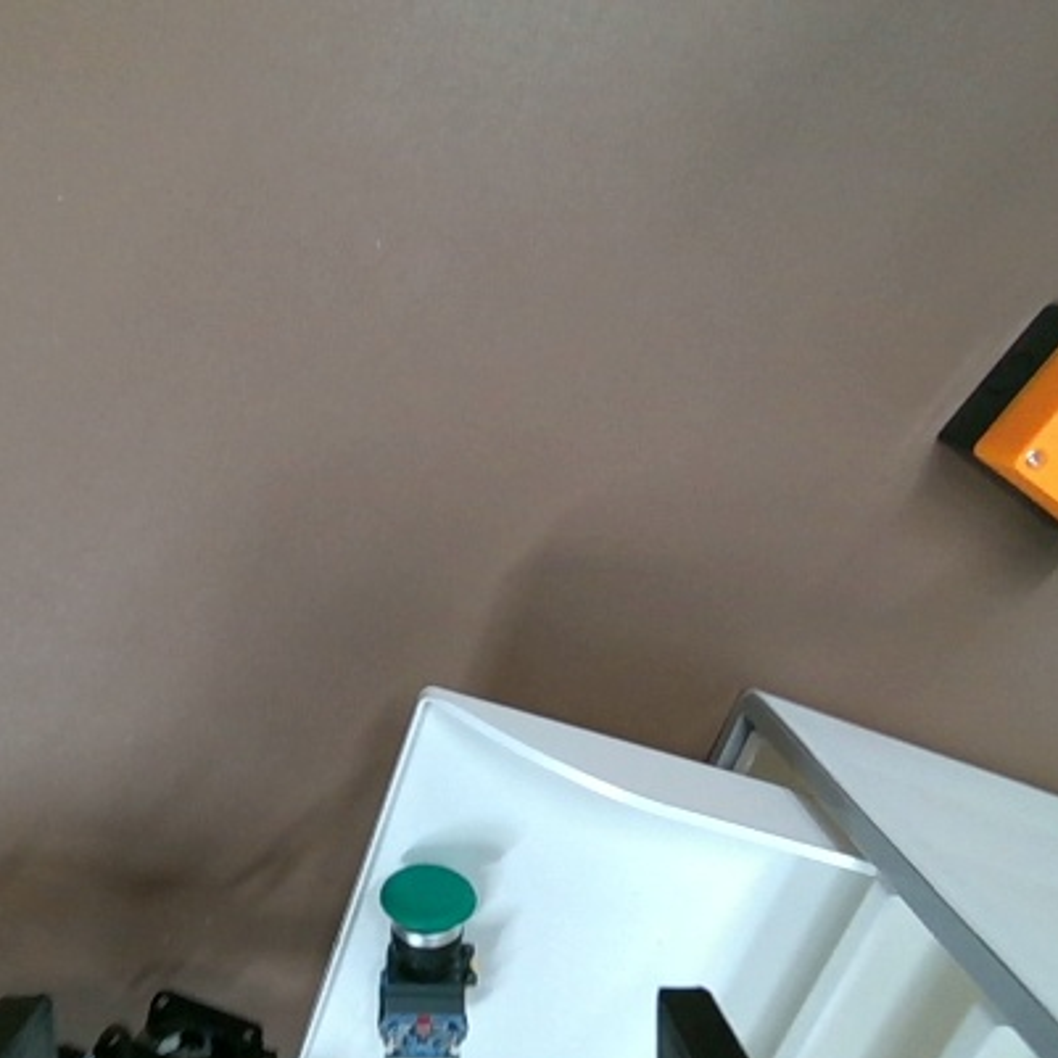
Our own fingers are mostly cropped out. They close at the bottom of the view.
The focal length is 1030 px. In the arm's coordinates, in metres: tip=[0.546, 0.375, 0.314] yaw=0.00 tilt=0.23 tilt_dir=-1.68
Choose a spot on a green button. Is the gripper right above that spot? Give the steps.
Green button: at (426, 898)
Going straight down, the gripper lands at: (408, 532)
Error right in the picture ≈ 0.009 m
Error up in the picture ≈ -0.121 m
Picture right, in the arm's axes = (cos(yaw), sin(yaw)) = (cos(0.00), sin(0.00)) = (1.000, 0.000)
Picture up, in the arm's axes = (-sin(yaw), cos(yaw)) = (0.000, 1.000)
Move = error right × picture right + error up × picture up = 0.009 × (1.000, 0.000) + (-0.121) × (0.000, 1.000) = (0.009, -0.121) m
Goal = tip + move = (0.546, 0.375) + (0.009, -0.121) = (0.555, 0.254) m
Length of the move = √(0.009² + (-0.121)²) = 0.121 m
Lined up (within 0.02 m)? 0.121 ≥ 0.02, so no
